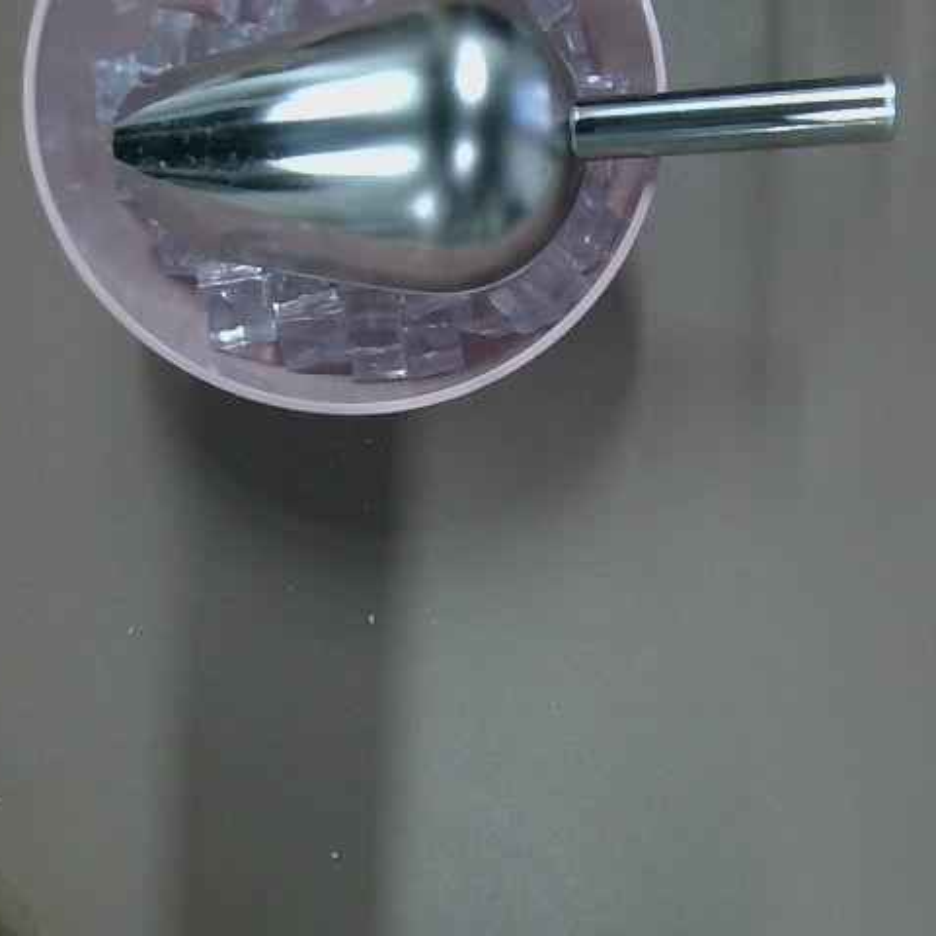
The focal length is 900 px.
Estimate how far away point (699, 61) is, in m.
0.38
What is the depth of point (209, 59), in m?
0.30
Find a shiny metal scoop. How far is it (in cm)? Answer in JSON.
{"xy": [402, 151], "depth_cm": 27.0}
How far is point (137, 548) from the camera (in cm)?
37.1
